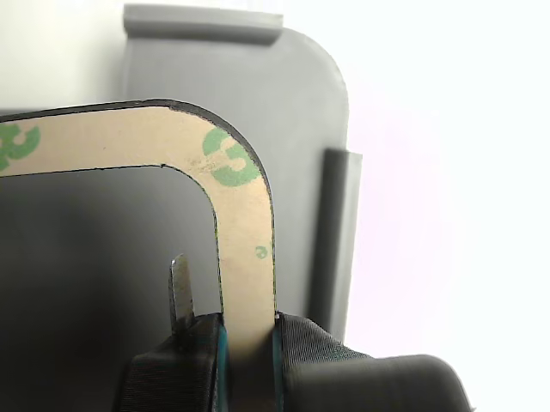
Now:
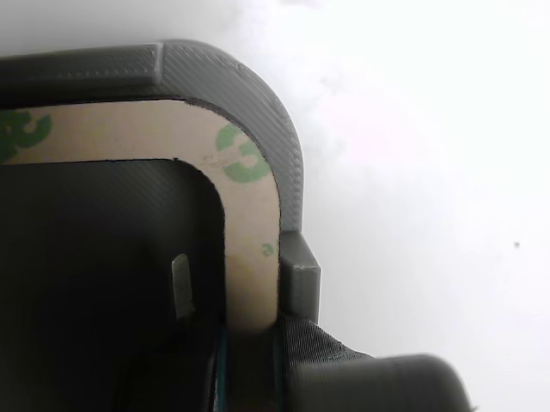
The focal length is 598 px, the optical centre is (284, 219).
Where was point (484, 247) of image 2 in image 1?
[463, 211]
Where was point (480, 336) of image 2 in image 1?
[463, 285]
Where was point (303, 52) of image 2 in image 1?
[340, 61]
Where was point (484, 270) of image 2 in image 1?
[463, 229]
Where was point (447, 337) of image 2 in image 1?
[437, 282]
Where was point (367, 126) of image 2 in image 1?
[380, 114]
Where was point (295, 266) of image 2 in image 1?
[347, 150]
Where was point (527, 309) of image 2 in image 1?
[498, 266]
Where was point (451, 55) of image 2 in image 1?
[438, 70]
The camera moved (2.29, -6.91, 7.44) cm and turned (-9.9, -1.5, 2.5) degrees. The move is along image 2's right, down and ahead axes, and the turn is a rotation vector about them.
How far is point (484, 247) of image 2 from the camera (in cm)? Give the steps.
Same point in image 1: (463, 211)
Lens distortion: too large to triangulate
Estimated depth ≈ 21.2 cm
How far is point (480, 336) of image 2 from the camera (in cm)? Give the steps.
Same point in image 1: (463, 285)
Lens distortion: too large to triangulate
Estimated depth ≈ 22.5 cm
